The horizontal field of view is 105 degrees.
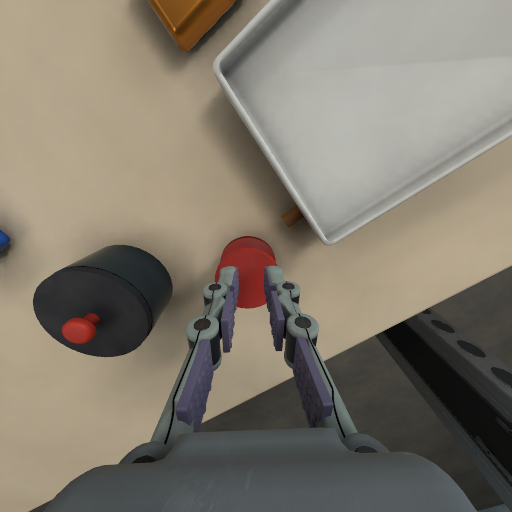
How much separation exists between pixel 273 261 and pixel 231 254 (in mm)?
43

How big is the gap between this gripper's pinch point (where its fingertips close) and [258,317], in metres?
0.17

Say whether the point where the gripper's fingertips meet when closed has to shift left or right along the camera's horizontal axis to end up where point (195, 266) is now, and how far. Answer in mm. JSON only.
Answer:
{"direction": "left", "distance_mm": 75}

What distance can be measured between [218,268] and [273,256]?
0.07 metres

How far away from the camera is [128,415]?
0.37m

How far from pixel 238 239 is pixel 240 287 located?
0.06 metres

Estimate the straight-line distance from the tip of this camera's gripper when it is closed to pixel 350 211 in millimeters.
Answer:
139

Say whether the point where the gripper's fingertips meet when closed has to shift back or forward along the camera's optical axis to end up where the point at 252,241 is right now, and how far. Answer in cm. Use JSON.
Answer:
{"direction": "forward", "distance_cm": 9.6}

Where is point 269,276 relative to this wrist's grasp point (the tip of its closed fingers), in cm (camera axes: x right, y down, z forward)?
(1.2, -1.1, -0.2)

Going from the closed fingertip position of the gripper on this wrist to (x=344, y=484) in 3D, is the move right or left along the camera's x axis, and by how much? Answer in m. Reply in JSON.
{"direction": "right", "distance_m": 0.019}

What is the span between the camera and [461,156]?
169 mm

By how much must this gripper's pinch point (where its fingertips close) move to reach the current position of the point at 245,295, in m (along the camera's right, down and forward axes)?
(-0.008, 0.018, 0.077)

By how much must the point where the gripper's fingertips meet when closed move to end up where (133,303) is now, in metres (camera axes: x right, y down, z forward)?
(-0.117, 0.022, 0.055)

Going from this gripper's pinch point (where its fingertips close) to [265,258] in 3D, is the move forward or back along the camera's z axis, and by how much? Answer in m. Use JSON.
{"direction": "forward", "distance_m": 0.060}

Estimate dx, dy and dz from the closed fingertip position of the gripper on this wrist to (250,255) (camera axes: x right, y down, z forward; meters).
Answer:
(-0.002, -0.026, 0.059)

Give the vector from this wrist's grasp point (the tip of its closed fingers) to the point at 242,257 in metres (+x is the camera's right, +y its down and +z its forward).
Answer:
(-0.010, -0.024, 0.059)

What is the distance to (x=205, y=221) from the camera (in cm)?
23.2

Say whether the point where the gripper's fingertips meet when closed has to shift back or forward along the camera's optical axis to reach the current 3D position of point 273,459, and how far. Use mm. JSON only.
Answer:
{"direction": "back", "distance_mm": 98}

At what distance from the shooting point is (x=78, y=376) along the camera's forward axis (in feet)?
1.07

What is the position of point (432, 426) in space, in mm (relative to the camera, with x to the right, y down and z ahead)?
(1584, 1530, 1764)
